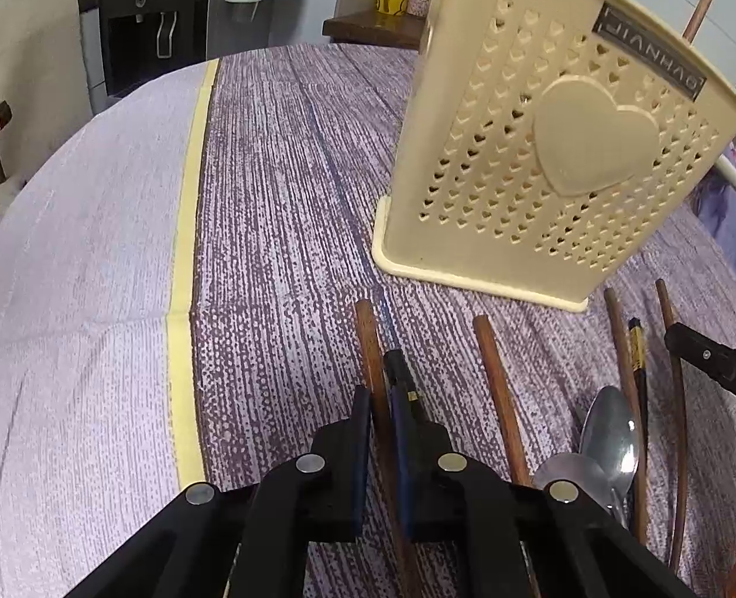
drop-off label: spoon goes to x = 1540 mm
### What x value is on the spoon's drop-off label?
The label says x = 1540 mm.

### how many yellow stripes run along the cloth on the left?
just one

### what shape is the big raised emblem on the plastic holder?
a heart

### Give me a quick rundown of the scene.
A round-edged surface is covered by a streaky purple-grey cloth with a yellow stripe. A perforated plastic holder stands on it, with thin brown sticks and metal spoons lying in front. Black gripper fingers come in from the bottom of the frame.

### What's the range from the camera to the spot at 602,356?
0.171 m

